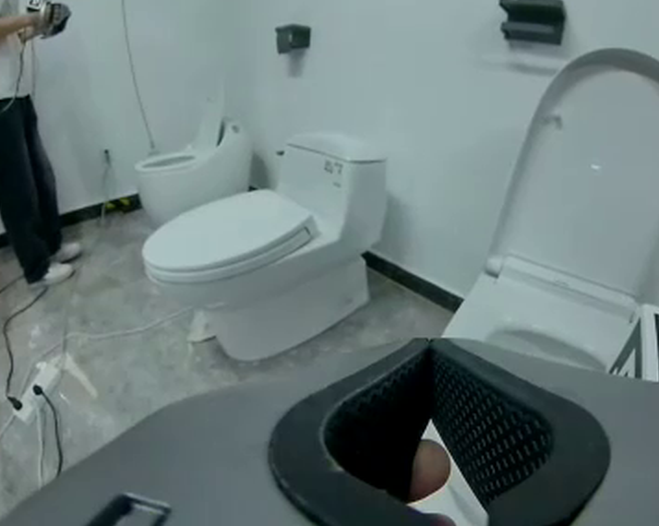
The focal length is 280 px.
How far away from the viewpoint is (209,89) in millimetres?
1761

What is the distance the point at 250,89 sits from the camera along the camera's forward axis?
1.652 m

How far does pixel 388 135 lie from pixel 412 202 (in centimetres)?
27.4

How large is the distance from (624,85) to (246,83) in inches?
78.89

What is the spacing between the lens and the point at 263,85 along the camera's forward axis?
4.976 feet

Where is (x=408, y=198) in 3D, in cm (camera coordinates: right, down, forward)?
(29.4, -24.2, 100.7)

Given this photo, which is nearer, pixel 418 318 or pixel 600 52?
pixel 600 52

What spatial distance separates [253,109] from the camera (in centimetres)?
168.8

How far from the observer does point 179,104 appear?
5.683ft

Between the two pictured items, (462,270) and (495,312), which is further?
(462,270)

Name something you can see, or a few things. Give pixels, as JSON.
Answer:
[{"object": "standing person", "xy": [11, 83]}]

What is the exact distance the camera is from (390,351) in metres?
0.104

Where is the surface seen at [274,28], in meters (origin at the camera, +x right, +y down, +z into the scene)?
(-0.403, -1.261, 1.271)

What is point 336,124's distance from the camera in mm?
1155

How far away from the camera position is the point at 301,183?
94.8cm

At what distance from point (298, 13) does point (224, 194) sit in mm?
1010

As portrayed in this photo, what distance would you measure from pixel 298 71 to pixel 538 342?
148.7cm

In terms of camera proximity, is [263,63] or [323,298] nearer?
[323,298]
